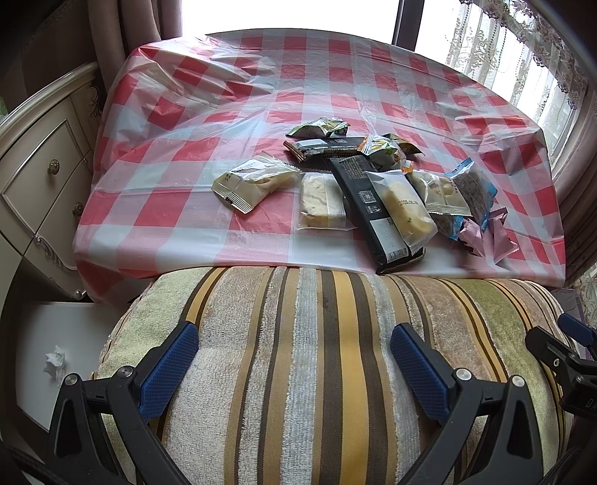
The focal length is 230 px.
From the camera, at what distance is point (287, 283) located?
0.136 m

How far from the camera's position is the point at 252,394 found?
8.2 cm

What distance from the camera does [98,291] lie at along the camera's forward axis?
8.46 inches

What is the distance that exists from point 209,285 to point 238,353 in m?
0.055

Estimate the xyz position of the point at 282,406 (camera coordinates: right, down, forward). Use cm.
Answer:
(-0.5, 5.9, 7.8)

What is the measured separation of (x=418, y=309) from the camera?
0.393ft

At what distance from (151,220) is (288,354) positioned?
0.656ft

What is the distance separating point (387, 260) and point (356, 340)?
0.298 ft

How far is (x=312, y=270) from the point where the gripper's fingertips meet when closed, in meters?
0.038

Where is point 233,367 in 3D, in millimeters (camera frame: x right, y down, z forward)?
(-28, 49, 93)

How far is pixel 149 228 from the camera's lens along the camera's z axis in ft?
0.652

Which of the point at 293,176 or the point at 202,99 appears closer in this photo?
the point at 293,176

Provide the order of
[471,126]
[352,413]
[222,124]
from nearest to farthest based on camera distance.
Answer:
[352,413]
[222,124]
[471,126]

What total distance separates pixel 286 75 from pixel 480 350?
580 millimetres

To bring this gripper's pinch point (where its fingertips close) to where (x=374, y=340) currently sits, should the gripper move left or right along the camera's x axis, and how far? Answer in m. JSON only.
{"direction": "right", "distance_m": 0.040}

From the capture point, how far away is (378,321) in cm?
11.3

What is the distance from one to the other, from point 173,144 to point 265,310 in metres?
0.303

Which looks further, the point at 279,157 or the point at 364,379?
the point at 279,157

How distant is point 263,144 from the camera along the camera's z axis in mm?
280

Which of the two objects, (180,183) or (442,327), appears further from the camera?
(180,183)

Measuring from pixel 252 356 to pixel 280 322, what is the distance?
0.87 inches

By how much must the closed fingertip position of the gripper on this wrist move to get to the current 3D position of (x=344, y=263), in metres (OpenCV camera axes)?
(0.041, -0.030, 0.054)

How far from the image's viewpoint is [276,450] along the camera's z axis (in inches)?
2.46

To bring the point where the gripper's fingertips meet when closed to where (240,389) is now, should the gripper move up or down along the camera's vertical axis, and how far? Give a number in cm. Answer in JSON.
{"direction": "down", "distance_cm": 2.1}

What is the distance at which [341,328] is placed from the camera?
108 millimetres

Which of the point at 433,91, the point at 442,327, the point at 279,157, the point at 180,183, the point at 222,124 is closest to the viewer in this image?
the point at 442,327

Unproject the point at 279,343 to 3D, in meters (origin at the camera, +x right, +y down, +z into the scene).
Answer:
(-0.007, 0.039, 0.102)
